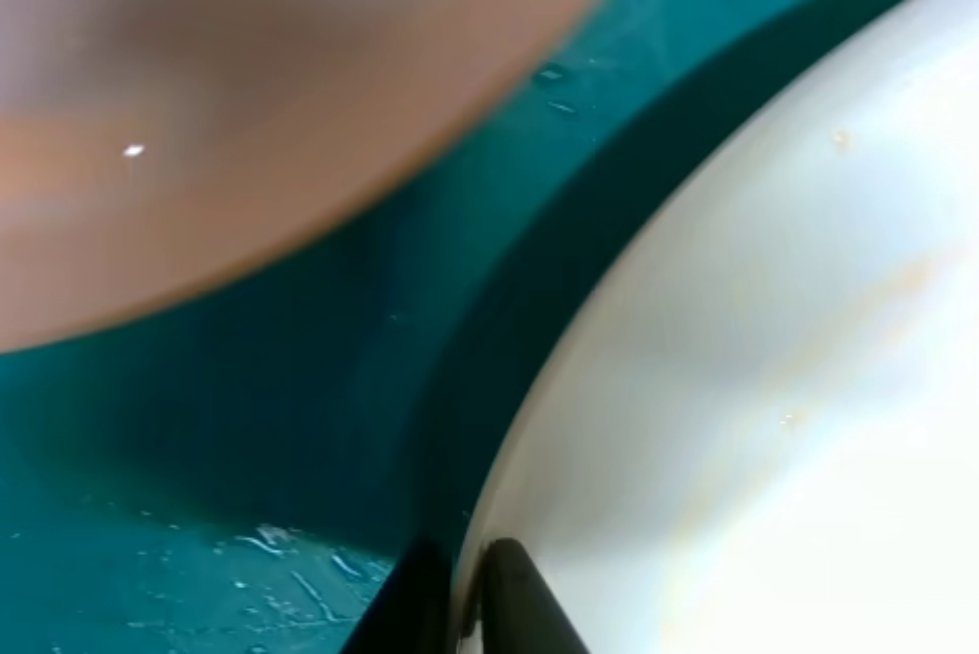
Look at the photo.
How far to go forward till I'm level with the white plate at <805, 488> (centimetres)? 1.3 centimeters from the fingertips.
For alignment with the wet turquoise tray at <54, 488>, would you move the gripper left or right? Left.
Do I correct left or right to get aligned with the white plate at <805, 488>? Right, that's it.
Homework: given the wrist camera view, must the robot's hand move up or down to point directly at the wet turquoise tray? The gripper should go up.
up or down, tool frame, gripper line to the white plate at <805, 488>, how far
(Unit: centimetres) 0.5 centimeters up in the tool frame.
